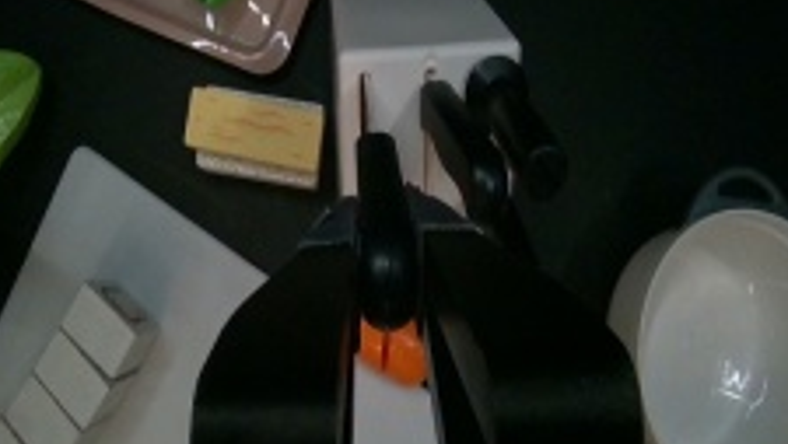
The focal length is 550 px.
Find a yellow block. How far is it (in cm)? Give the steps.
Position in the image: (250, 134)
Endpoints: (188, 125), (319, 148)
Span in the image = √((319 − 188)² + (148 − 125)²) = 133 px
True span ≈ 7.6 cm
Distance = focal length × true span ÷ span in the image = 550 × 7.6 ÷ 133 = 31.4 cm
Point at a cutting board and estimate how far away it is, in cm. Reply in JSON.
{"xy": [47, 267], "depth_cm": 33.5}
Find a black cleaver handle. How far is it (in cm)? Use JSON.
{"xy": [372, 232], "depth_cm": 11.7}
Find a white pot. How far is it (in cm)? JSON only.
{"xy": [719, 354], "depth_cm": 32.3}
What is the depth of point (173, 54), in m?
0.350
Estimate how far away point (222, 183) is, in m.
0.340
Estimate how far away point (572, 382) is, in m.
0.072
